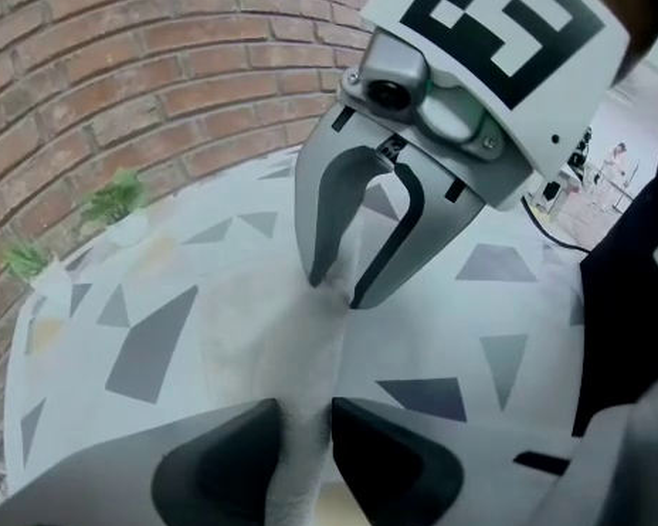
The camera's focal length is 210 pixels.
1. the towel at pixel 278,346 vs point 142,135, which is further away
Point 142,135
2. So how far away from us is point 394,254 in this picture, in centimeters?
Approx. 12.0 cm
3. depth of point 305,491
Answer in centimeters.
Approx. 6.4 cm
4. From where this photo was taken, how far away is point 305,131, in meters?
Approx. 0.501 m
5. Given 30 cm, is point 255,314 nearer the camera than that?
Yes
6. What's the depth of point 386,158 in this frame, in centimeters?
Approx. 11.5 cm
